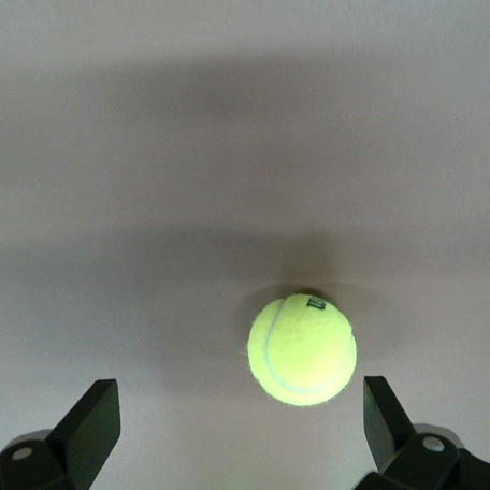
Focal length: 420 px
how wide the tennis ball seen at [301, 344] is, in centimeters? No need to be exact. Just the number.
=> 7
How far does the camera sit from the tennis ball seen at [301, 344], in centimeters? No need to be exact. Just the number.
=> 24
